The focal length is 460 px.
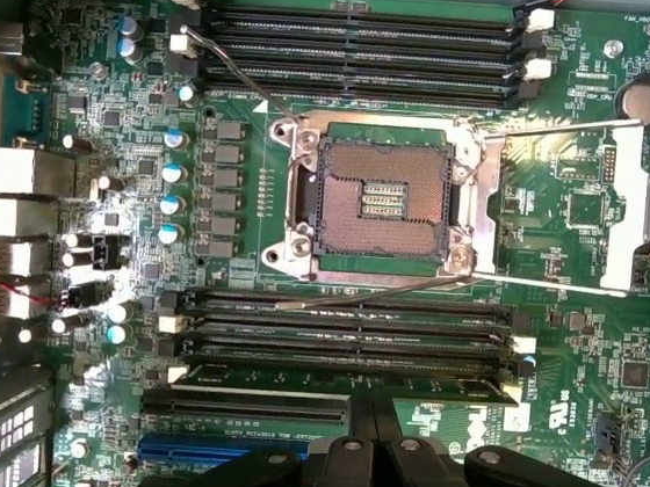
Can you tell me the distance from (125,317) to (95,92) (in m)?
0.101

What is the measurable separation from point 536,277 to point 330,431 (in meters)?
0.117

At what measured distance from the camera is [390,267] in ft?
0.669

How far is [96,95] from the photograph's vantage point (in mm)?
205

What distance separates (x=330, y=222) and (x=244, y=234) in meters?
0.039

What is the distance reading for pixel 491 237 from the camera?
0.190m

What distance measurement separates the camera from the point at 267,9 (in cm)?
19.9

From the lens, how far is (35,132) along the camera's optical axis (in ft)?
0.656

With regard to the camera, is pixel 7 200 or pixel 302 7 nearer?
pixel 7 200

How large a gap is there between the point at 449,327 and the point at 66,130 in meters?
0.193

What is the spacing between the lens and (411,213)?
0.662 ft

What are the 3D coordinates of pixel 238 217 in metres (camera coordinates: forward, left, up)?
(0.205, 0.038, 0.012)

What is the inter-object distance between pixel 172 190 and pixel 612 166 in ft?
0.651

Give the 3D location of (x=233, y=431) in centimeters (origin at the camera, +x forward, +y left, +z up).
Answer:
(20.8, 4.1, -8.6)

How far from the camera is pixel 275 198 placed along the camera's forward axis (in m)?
0.205

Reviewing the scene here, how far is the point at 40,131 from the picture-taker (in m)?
0.200

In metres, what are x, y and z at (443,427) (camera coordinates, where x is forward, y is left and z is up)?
(0.206, -0.054, -0.084)

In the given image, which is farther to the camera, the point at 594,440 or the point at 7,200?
the point at 594,440

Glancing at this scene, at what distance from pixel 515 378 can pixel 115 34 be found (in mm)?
233

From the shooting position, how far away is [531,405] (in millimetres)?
205

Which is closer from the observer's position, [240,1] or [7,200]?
[7,200]
